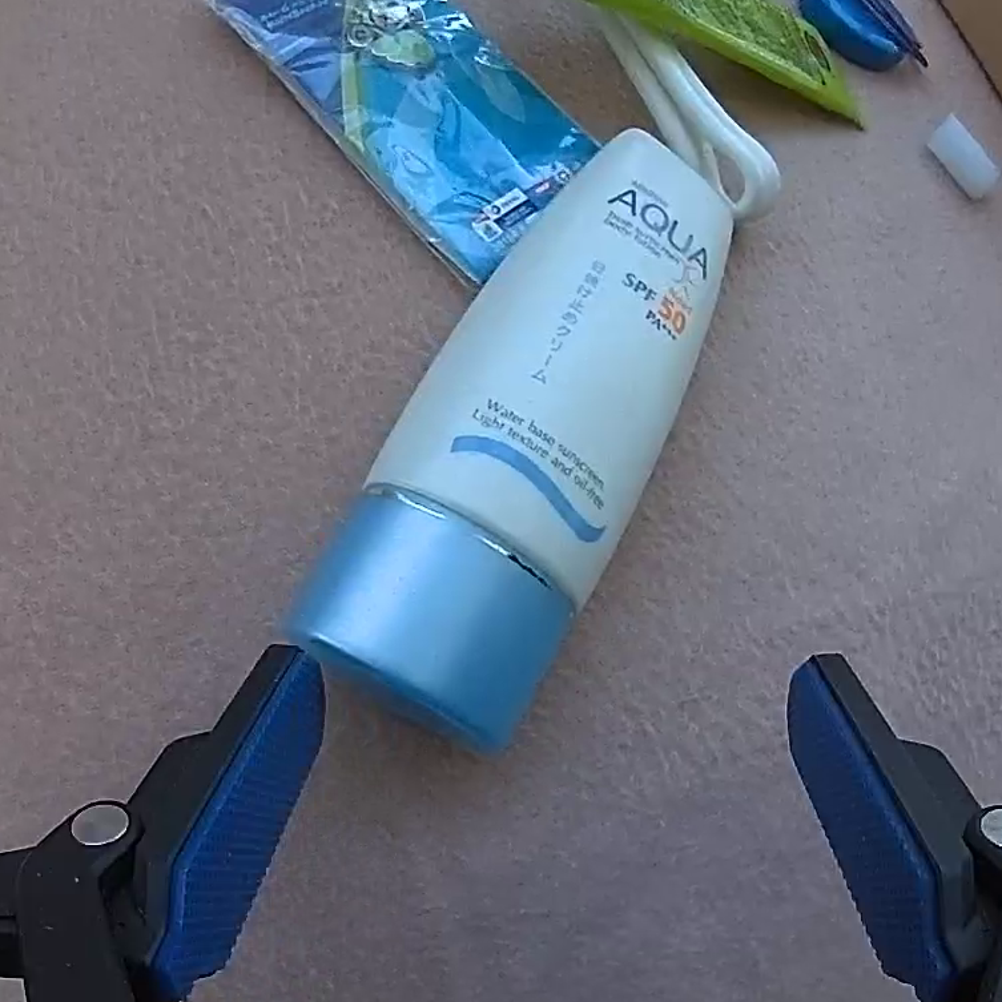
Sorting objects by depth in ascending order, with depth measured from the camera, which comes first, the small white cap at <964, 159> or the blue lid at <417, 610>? The blue lid
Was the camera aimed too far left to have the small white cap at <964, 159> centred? Yes
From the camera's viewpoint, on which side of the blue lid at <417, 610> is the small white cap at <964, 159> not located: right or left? Left
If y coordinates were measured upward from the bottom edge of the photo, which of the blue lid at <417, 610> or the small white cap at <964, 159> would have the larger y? The small white cap
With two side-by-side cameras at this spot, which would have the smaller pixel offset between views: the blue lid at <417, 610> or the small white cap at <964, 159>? The small white cap
